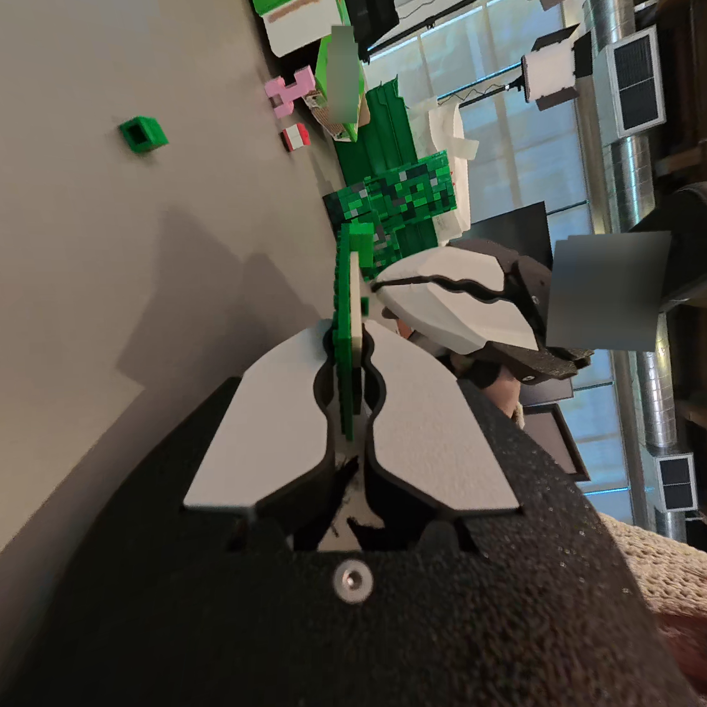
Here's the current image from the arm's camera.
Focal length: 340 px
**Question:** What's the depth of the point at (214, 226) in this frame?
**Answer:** It's about 14.5 cm away.

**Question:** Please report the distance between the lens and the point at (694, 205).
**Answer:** Roughly 15.4 cm from the viewpoint.

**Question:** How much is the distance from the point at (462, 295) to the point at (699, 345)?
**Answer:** Around 447.2 cm, point to point.

